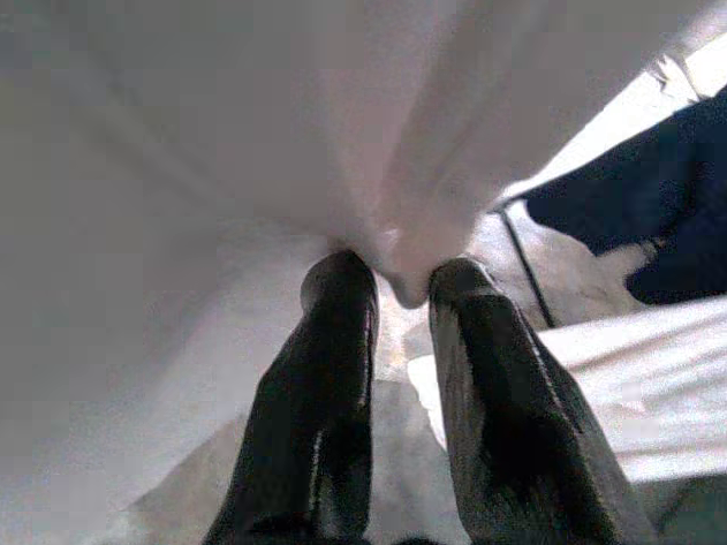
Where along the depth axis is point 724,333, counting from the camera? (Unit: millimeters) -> 462mm
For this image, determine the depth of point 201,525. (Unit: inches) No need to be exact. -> 25in
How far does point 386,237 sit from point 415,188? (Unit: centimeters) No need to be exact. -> 1cm
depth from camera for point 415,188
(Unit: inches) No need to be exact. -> 3in
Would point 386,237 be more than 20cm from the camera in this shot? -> no
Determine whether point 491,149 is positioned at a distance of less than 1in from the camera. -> no
